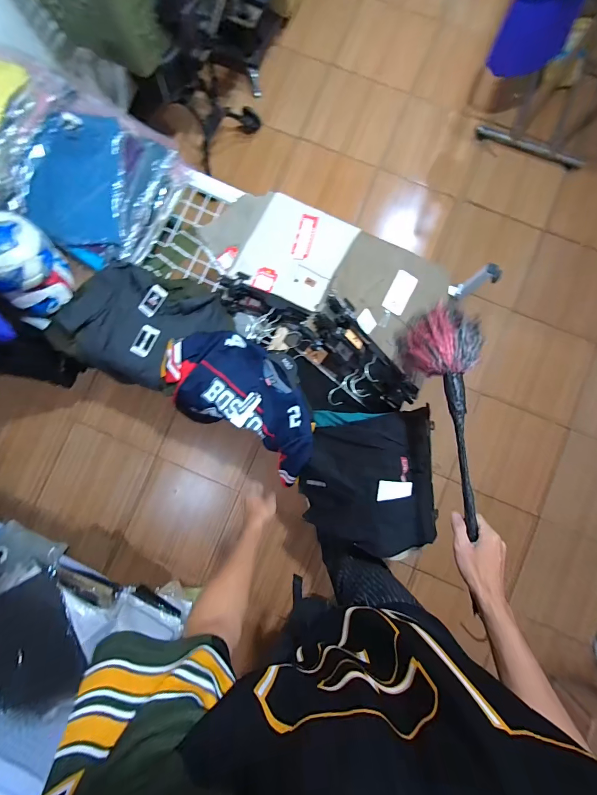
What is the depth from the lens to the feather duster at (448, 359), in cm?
59.6
